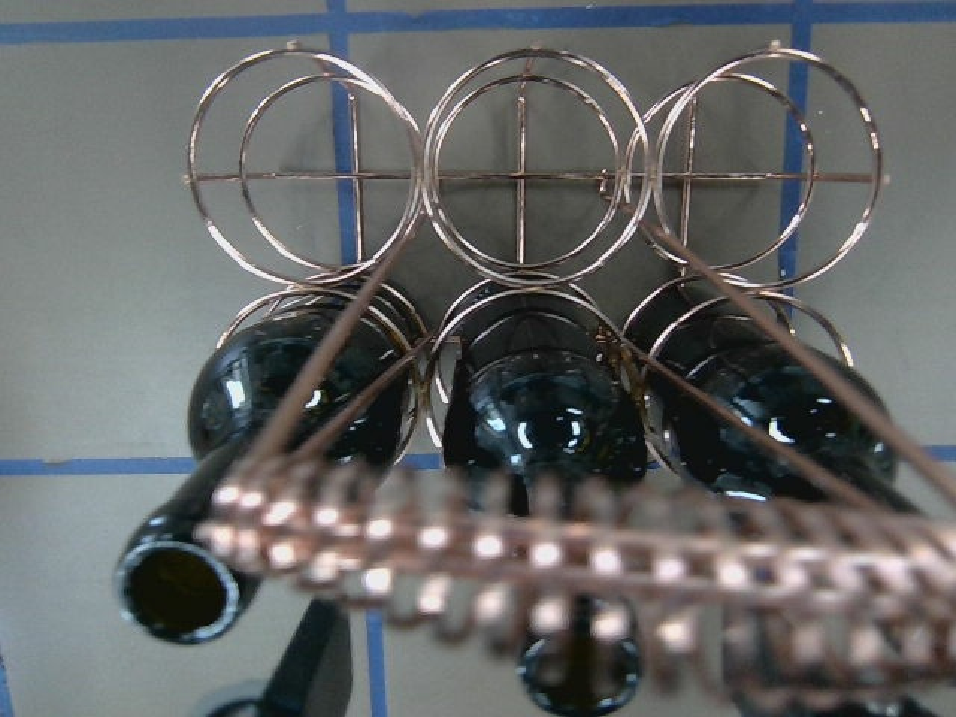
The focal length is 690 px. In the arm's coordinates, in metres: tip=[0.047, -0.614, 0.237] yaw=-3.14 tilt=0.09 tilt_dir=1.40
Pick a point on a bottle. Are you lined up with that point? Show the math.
Bottle: pixel (177, 589)
Where the gripper would land: (533, 613)
Offset right in the image ≈ -0.076 m
Offset up in the image ≈ 0.014 m
Image right, in the arm's axes = (cos(yaw), sin(yaw)) = (cos(-3.14), sin(-3.14)) = (-1.000, -0.002)
Image up, in the arm's axes = (-sin(yaw), cos(yaw)) = (0.002, -1.000)
Move = offset right · image right + offset up · image up = -0.076 · (-1.000, -0.002) + 0.014 · (0.002, -1.000) = (0.076, -0.014) m
Goal = tip + move = (0.047, -0.614) + (0.076, -0.014) = (0.123, -0.628) m
Length of the move = √(0.076² + (-0.014)²) = 0.077 m
Lined up (within 0.02 m)? 0.077 ≥ 0.02, so no
